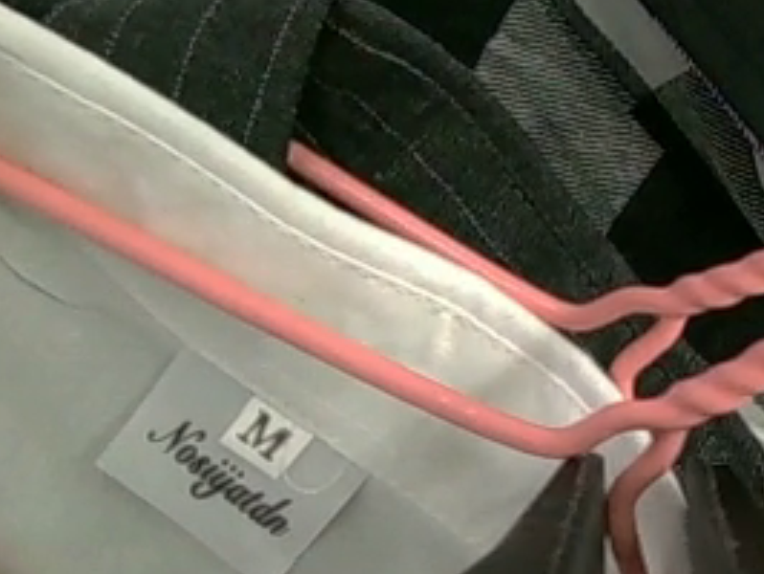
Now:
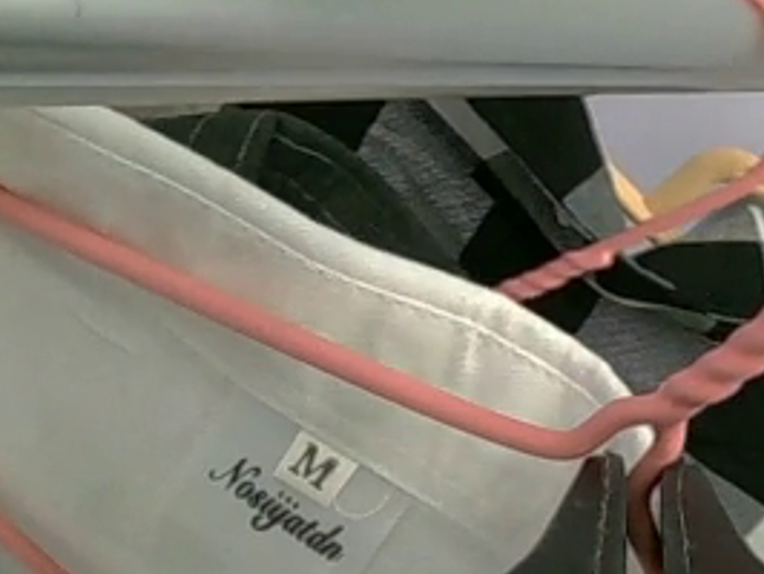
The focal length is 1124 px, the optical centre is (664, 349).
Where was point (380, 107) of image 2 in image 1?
[506, 8]
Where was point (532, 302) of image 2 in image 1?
[714, 307]
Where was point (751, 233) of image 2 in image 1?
out of view
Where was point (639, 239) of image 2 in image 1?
out of view
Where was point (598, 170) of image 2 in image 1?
out of view
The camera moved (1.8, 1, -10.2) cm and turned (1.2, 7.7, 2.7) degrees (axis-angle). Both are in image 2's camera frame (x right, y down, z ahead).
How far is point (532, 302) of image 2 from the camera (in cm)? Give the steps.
Same point in image 1: (714, 307)
Lens distortion: small
Without the rotation = (714, 307) rotated by (-1.2, -7.7, -2.7) degrees = (561, 332)
Shift in y = 332 - 302 = 30 px
Pixels from centre = 332 - 349 = -17 px
Depth = (focal length * move down - pixels from centre * move ahead) / shift = (1124 * 1 - (-17) * (-10.2)) / 30 = (1124 - 173.4) / 30 = 950.6 / 30 = 31.7 cm
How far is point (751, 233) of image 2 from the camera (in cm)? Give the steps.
Same point in image 1: out of view, so can't triangulate
Depth: about 32.0 cm
